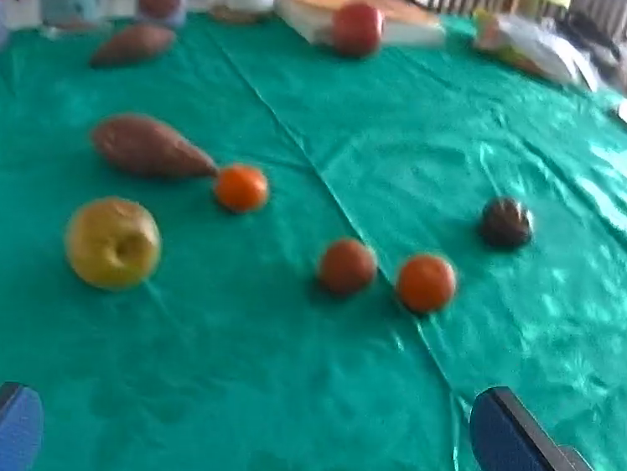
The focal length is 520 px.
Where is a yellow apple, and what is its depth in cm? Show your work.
Position in the image: (113, 243)
Opposite edges: (65, 243), (160, 243)
Size in the image = 160 - 65 = 95 px
True size ≈ 5.0 cm
Depth = focal length * true size / size in the image = 520 * 5.0 / 95 = 27.4 cm
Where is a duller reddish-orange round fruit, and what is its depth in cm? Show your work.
Position in the image: (345, 269)
Opposite edges: (329, 291), (364, 245)
Size in the image = sqrt((364 - 329)^2 + (291 - 245)^2) = 58 px
True size ≈ 3.2 cm
Depth = focal length * true size / size in the image = 520 * 3.2 / 58 = 28.7 cm
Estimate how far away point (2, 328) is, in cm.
25.0
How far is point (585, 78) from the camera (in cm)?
60.7
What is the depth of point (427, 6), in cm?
235.0
